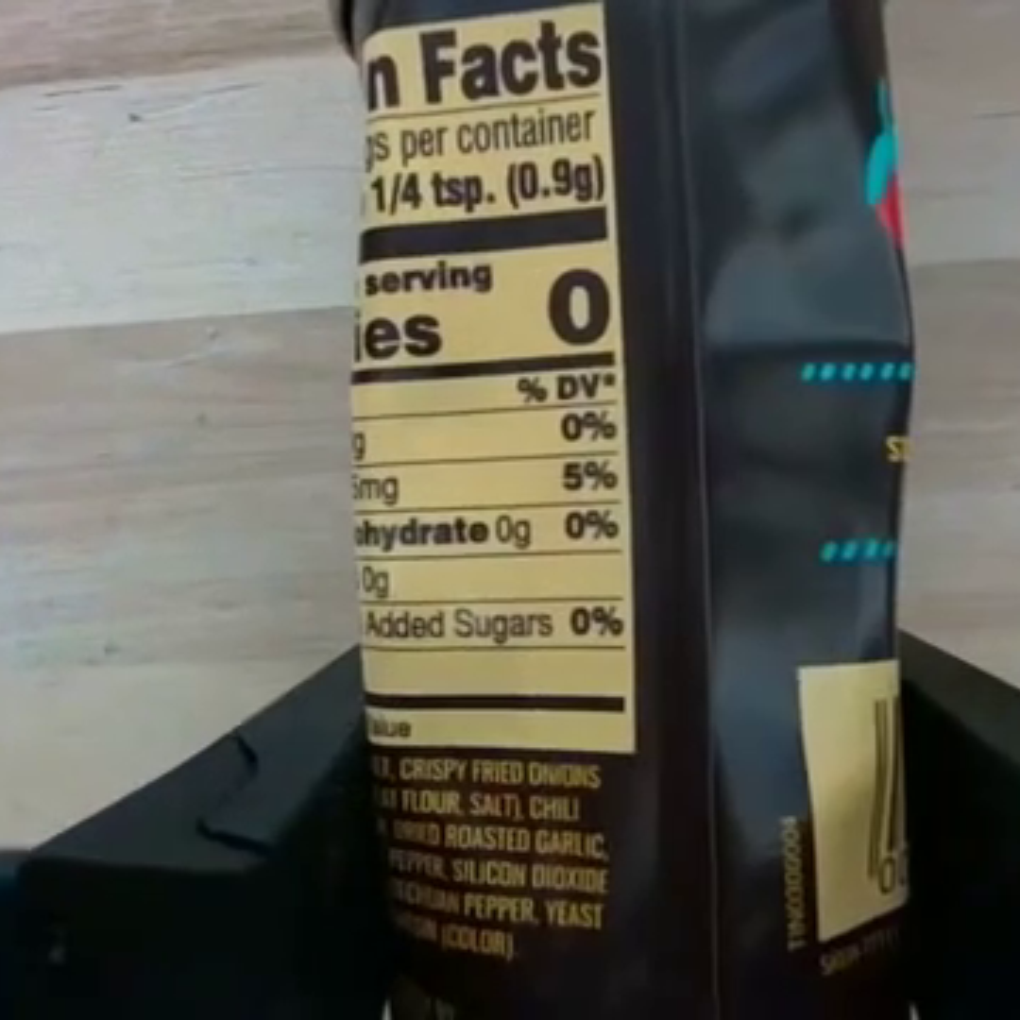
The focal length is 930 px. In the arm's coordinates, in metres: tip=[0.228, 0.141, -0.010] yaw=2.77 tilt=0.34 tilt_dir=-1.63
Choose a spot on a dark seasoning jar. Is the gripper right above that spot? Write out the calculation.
Dark seasoning jar: at (630, 483)
Where the gripper would land: (642, 662)
Gap right in the picture: about 0.000 m
Gap up in the picture: about 0.022 m
Picture right, in the arm's axes = (cos(yaw), sin(yaw)) = (cos(2.77), sin(2.77)) = (-0.932, 0.363)
Picture up, in the arm's axes = (-sin(yaw), cos(yaw)) = (-0.363, -0.932)
Move = gap right * picture right + gap up * picture up = 0.000 * (-0.932, 0.363) + 0.022 * (-0.363, -0.932) = (-0.008, -0.021) m
Target = tip + move = (0.228, 0.141) + (-0.008, -0.021) = (0.220, 0.120) m
Distance to move = sqrt((-0.008)^2 + (-0.021)^2) = 0.022 m
Lined up (within 0.02 m)? 0.022 >= 0.02, so no
